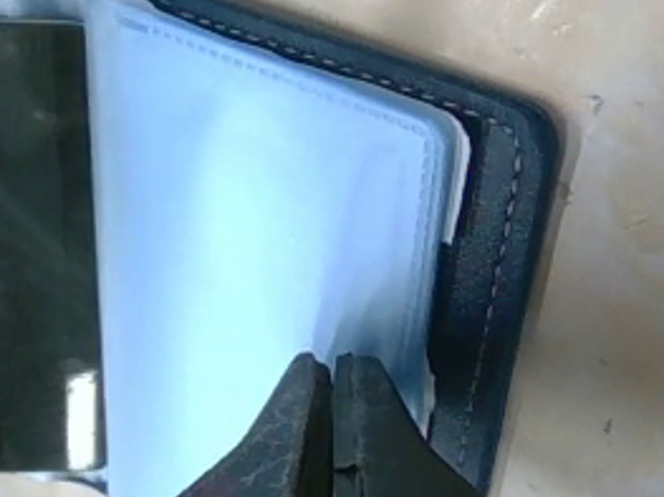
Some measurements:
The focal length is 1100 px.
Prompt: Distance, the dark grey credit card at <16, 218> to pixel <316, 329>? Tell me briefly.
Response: That's roughly 5.5 cm.

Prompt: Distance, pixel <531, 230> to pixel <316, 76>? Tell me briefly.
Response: That's roughly 3.3 cm.

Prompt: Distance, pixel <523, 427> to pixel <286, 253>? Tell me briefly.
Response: That's roughly 4.0 cm.

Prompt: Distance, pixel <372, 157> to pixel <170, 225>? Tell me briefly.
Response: That's roughly 4.2 cm.

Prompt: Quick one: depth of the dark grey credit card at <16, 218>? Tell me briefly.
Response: It's roughly 17.6 cm from the lens.

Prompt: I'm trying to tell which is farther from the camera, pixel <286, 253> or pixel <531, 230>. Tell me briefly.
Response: I'd go with pixel <286, 253>.

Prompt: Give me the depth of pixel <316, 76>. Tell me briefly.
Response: 13.8 cm or so.

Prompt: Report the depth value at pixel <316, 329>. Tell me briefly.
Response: Maybe 15.3 cm.

